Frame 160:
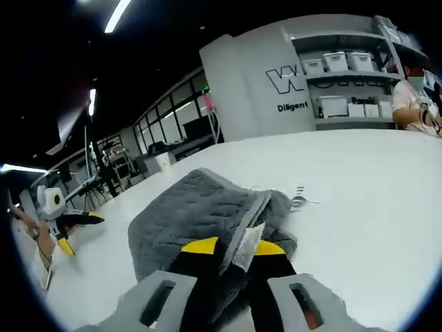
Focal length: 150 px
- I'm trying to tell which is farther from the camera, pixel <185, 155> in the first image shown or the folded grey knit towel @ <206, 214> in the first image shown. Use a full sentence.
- Ranking pixel <185, 155> in the first image shown and the folded grey knit towel @ <206, 214> in the first image shown by depth, the farther comes out as pixel <185, 155> in the first image shown.
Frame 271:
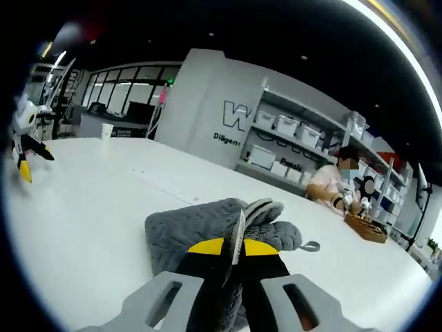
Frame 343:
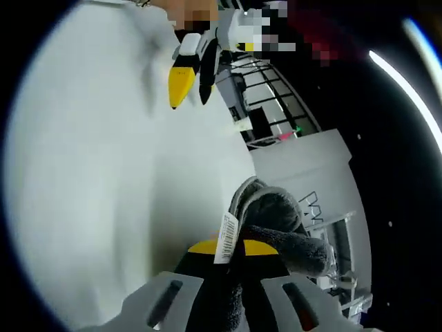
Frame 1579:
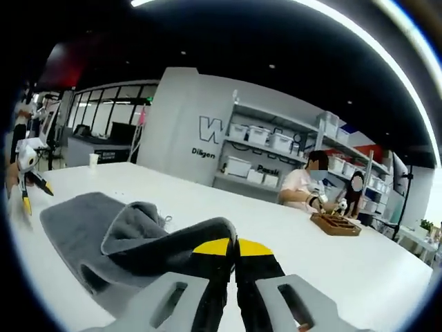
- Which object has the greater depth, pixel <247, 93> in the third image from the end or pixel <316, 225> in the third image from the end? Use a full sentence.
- Of pixel <247, 93> in the third image from the end and pixel <316, 225> in the third image from the end, the camera is farther from pixel <247, 93> in the third image from the end.
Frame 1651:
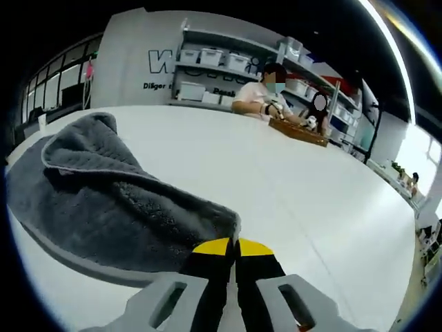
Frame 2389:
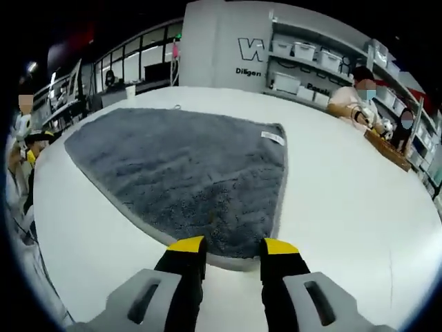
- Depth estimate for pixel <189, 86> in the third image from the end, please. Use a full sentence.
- Relative to the camera, pixel <189, 86> in the third image from the end sits at a depth of 2476 millimetres.
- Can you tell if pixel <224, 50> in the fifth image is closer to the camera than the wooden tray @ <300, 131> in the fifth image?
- no
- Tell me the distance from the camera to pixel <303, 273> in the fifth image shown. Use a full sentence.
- The camera is separated from pixel <303, 273> in the fifth image shown by 104 millimetres.
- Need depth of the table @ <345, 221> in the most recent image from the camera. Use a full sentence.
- The estimated depth of the table @ <345, 221> in the most recent image from the camera is 145 millimetres.
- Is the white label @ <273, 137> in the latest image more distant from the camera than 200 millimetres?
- yes
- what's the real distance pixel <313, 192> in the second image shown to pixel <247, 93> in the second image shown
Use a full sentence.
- Pixel <313, 192> in the second image shown and pixel <247, 93> in the second image shown sit about 2167 millimetres from each other.
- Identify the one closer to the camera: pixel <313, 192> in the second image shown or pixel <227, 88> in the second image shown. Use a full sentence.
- Of pixel <313, 192> in the second image shown and pixel <227, 88> in the second image shown, the shallower in depth is pixel <313, 192> in the second image shown.
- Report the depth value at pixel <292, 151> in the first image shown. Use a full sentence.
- The range from the camera to pixel <292, 151> in the first image shown is 463 millimetres.
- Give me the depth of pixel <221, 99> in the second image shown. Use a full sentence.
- The scene depth at pixel <221, 99> in the second image shown is 2465 millimetres.
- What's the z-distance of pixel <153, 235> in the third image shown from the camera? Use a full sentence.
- Pixel <153, 235> in the third image shown sits 111 millimetres from the camera.
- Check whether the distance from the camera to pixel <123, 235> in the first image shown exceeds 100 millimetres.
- yes
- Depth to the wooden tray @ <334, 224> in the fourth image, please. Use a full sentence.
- The wooden tray @ <334, 224> in the fourth image appears at a camera distance of 680 millimetres.
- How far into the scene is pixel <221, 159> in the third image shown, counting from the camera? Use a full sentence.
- Pixel <221, 159> in the third image shown sits 386 millimetres from the camera.
